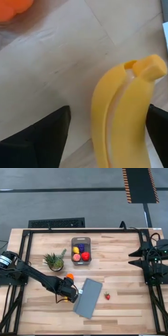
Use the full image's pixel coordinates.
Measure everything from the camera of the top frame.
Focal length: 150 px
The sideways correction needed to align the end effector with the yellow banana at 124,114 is 8 mm right.
